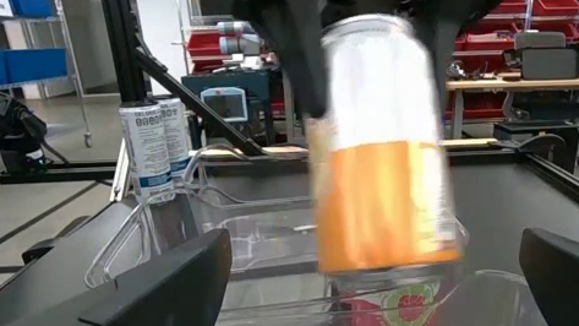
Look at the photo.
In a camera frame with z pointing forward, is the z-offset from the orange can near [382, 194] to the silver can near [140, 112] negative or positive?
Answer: positive
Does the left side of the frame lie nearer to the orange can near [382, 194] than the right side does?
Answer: no
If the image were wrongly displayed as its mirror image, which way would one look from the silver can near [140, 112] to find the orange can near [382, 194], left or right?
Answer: left
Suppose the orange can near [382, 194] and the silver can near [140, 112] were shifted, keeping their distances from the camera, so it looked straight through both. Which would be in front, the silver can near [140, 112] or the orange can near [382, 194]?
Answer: the orange can
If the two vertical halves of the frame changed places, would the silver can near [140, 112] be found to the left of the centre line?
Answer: no
